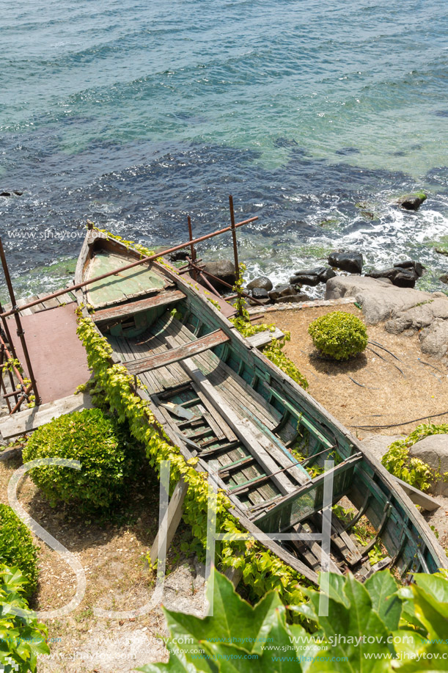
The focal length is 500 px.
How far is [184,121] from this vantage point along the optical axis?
32.0 metres

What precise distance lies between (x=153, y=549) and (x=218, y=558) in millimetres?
1477

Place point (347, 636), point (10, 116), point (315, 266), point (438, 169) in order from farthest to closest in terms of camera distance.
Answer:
point (10, 116)
point (438, 169)
point (315, 266)
point (347, 636)

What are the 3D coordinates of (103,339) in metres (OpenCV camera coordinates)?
(-2.43, 0.06, 10.17)

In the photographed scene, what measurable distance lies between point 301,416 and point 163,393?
9.97 feet

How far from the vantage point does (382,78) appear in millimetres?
38219

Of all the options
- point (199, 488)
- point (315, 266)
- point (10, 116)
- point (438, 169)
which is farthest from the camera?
point (10, 116)

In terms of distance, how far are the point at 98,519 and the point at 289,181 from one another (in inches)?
836

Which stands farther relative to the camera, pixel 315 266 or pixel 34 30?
pixel 34 30

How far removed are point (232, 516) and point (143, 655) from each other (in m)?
2.30

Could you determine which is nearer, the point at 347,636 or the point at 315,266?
the point at 347,636

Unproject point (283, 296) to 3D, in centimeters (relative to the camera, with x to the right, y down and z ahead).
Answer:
(215, -143, 1825)

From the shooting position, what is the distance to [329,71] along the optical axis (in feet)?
131

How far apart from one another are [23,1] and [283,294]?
63941mm

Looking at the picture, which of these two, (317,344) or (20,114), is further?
(20,114)

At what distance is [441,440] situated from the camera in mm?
9297

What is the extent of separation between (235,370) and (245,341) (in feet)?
2.81

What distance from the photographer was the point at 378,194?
998 inches

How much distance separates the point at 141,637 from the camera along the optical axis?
712cm

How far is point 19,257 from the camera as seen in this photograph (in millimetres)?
20969

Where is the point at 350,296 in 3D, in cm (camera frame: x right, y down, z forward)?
(403, -127, 1612)

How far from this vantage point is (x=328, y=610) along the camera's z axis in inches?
64.0

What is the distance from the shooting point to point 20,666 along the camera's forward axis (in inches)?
183
